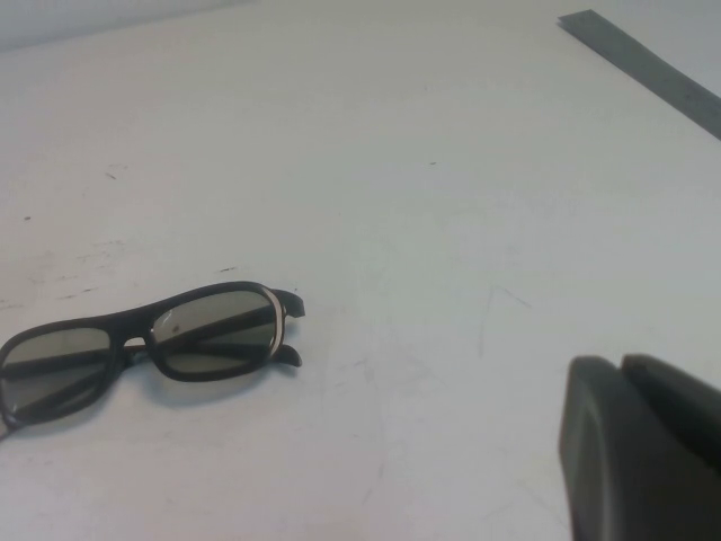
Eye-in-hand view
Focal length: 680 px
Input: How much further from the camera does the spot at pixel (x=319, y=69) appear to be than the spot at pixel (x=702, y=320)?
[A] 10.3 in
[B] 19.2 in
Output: [A]
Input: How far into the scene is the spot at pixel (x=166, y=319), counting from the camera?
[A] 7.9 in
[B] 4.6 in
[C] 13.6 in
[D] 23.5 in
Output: [C]
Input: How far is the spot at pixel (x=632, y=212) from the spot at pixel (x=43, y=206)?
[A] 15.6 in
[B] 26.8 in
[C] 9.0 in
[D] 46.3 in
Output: [A]
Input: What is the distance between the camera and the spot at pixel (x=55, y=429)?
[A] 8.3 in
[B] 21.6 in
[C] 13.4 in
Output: [C]
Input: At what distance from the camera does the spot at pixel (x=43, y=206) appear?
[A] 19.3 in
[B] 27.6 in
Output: [A]
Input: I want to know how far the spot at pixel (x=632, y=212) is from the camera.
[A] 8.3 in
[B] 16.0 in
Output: [B]
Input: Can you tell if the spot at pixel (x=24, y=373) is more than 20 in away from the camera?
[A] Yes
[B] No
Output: [B]
